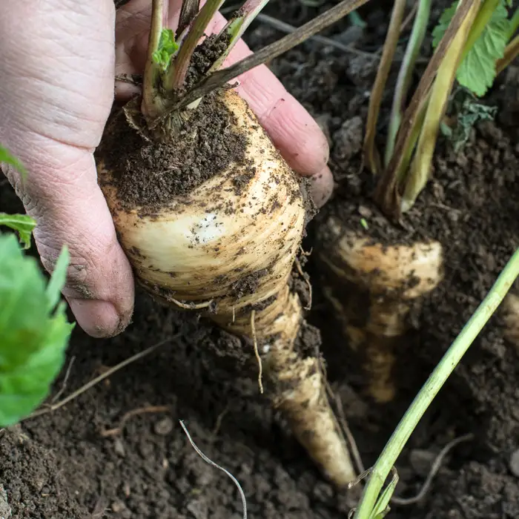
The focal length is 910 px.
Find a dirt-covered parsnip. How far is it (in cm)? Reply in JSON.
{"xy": [376, 293], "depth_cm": 39.8}
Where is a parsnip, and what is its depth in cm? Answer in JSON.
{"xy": [230, 256], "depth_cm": 31.0}
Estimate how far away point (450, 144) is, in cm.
39.4
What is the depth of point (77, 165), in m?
0.290
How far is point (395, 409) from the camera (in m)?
0.446
